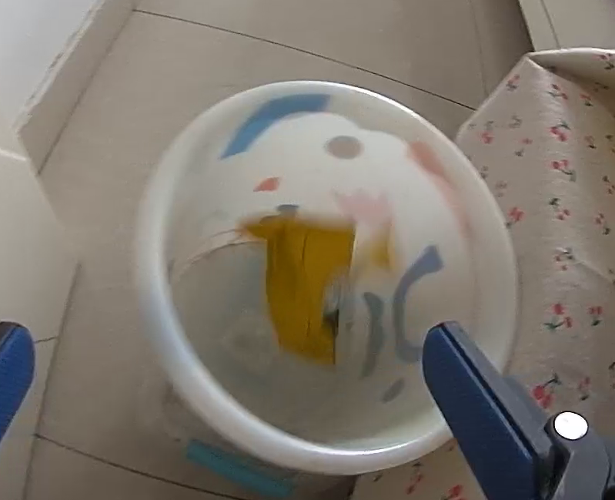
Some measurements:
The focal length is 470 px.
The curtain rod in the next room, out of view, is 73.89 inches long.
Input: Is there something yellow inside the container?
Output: Yes, there is a yellow item inside it.
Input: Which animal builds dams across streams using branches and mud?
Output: The beaver.
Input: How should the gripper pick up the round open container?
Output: Grip it gently by the rim.
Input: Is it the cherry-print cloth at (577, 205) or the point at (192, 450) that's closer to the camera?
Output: The cherry-print cloth at (577, 205) is closest.
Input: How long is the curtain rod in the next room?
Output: The curtain rod is 73.89 inches long.
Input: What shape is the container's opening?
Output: The opening is round.
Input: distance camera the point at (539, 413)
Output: It's about 7.9 centimeters away.
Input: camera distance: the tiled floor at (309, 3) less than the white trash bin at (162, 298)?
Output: No.
